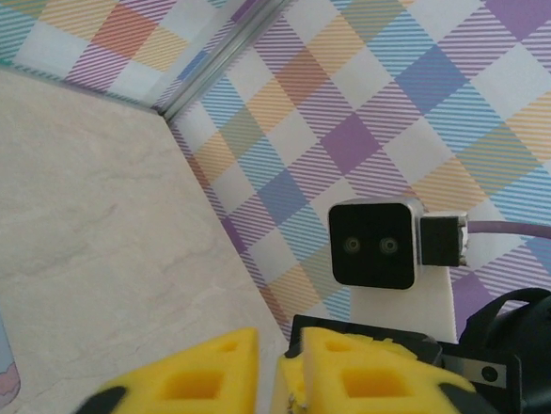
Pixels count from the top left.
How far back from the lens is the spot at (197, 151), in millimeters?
The spot at (197, 151) sits about 875 mm away.
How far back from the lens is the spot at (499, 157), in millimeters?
The spot at (499, 157) sits about 593 mm away.
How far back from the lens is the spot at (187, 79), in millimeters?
The spot at (187, 79) sits about 844 mm away.
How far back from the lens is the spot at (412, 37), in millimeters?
The spot at (412, 37) sits about 655 mm away.
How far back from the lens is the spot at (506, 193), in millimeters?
The spot at (506, 193) sits about 589 mm away.
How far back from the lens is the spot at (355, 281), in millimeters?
The spot at (355, 281) sits about 183 mm away.
